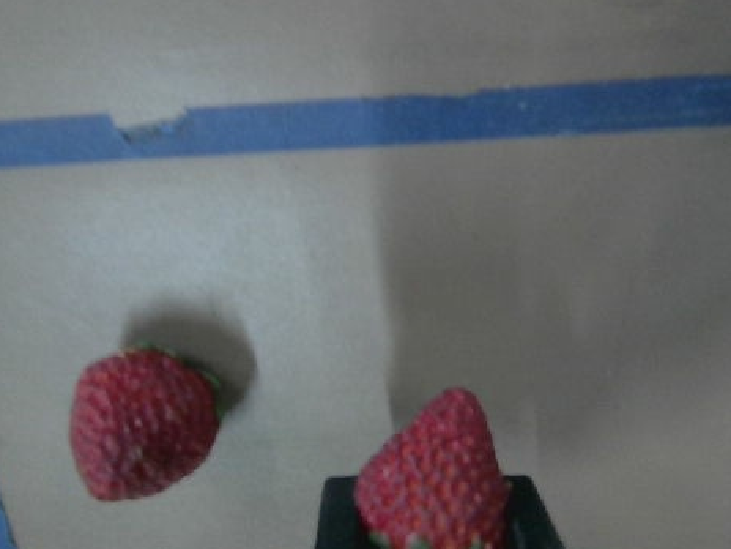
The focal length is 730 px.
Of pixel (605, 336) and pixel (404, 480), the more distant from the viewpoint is pixel (605, 336).
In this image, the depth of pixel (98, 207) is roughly 157 mm.
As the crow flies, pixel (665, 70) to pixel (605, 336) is 56 mm.
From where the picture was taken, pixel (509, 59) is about 138 mm away.
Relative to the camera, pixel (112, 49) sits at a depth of 144 mm.
